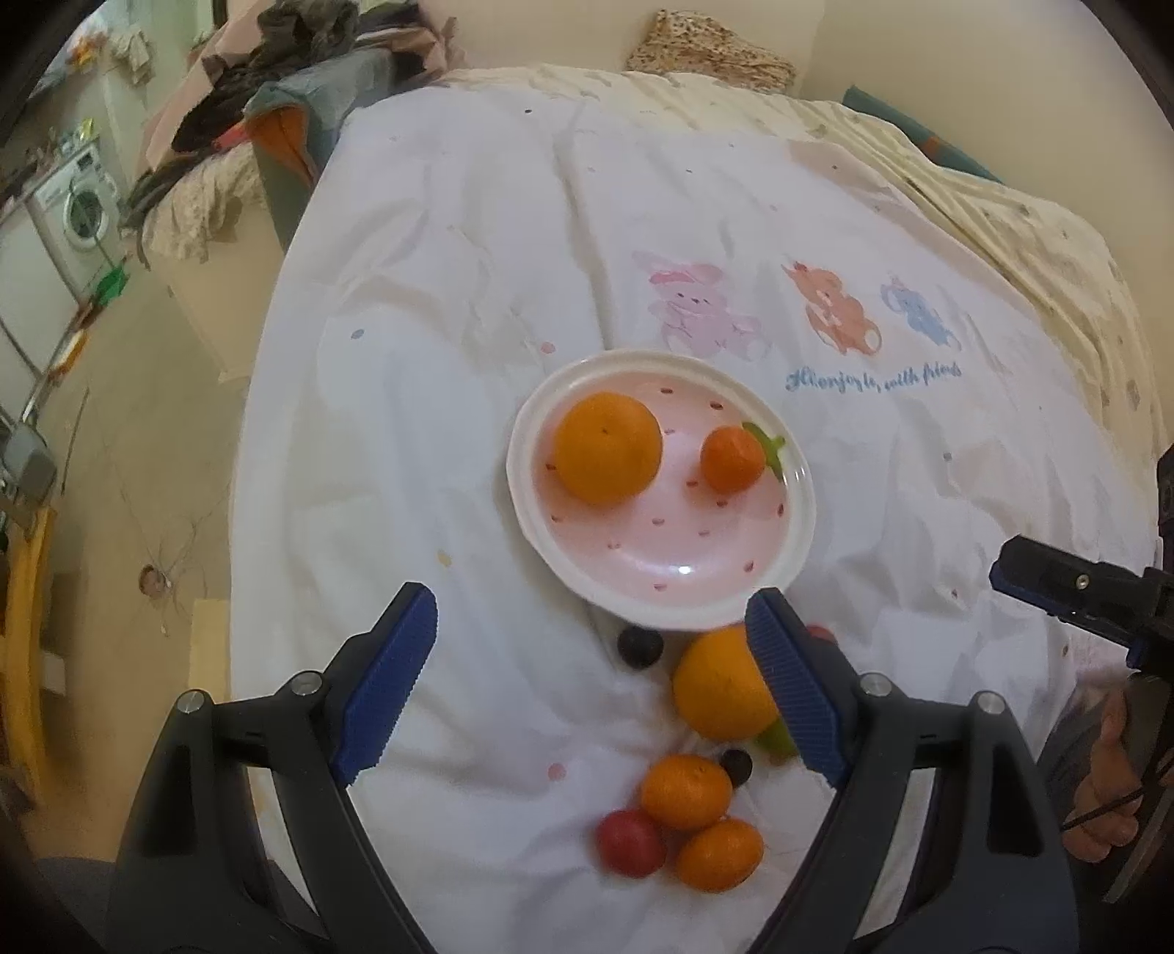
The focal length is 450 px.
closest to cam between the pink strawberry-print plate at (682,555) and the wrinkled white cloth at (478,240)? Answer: The pink strawberry-print plate.
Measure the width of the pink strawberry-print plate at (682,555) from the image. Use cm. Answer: 19.7 cm.
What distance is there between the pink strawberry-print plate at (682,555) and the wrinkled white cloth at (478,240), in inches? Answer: 12.9 in.
